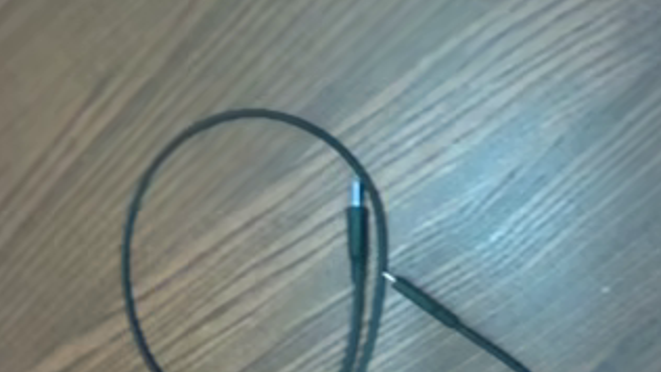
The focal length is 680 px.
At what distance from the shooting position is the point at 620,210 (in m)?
0.313

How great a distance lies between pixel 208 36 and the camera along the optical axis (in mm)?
390

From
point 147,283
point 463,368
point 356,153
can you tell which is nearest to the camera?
point 463,368

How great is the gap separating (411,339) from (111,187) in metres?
0.194

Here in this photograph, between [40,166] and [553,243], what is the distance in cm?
30.0

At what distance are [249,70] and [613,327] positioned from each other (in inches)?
8.93

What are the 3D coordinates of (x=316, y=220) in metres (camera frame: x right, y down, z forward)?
(-0.007, 0.018, 0.356)

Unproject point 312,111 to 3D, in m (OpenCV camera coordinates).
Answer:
(-0.010, -0.040, 0.364)

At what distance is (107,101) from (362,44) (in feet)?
0.522

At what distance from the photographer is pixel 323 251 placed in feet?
1.155

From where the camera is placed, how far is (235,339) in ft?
1.183

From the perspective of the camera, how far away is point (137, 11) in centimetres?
40.6

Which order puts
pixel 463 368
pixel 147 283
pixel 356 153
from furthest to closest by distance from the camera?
pixel 147 283 > pixel 356 153 > pixel 463 368

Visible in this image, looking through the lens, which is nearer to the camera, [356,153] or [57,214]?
[356,153]

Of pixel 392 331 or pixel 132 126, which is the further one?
pixel 132 126

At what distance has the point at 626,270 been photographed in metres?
0.309

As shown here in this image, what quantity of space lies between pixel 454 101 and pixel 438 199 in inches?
1.98

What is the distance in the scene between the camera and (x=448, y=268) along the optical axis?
1.091 feet

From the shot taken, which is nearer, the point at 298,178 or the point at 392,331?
the point at 392,331

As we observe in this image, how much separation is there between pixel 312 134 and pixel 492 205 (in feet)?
0.330

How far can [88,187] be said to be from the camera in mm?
400

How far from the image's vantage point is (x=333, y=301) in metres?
0.347

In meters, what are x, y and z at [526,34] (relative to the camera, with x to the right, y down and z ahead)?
(0.096, -0.075, 0.336)
